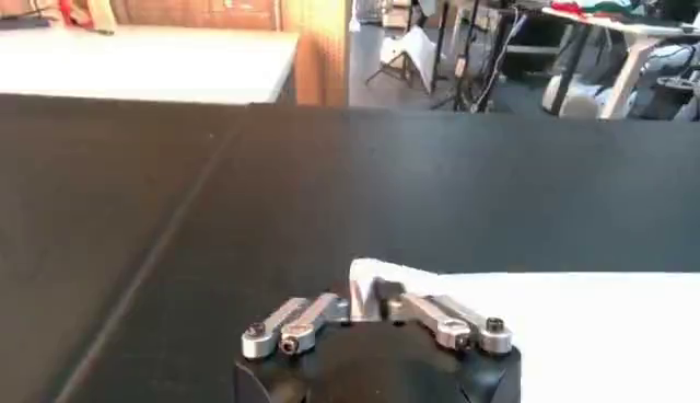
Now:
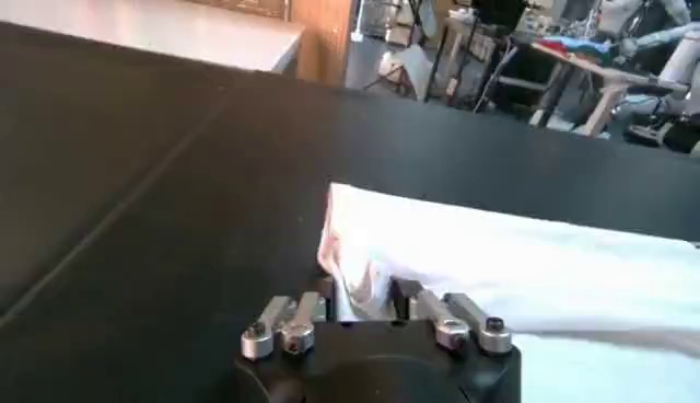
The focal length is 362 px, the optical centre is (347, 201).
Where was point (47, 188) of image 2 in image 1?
[22, 353]
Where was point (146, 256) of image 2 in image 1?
out of view
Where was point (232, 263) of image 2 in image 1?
out of view
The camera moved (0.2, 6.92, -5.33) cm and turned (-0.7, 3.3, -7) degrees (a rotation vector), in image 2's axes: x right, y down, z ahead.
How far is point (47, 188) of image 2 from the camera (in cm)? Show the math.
In image 1: (22, 353)
Lens distortion: small
Without the rotation = (22, 353) rotated by (0.7, -3.3, 7) degrees = (-33, 312)
Disparity in y = 312 - 188 = 124 px
Pixels from centre = 312 - 201 = 111 px
Depth = (focal length * move down - pixels from centre * move ahead) / disparity = (362 * 6.92 - 111 * (-5.33)) / 124 = (2505.04 - (-591.63)) / 124 = 3096.67 / 124 = 25.0 cm
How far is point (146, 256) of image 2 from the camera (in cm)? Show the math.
In image 1: out of view, so can't triangulate
Estimated depth ~ 21.6 cm
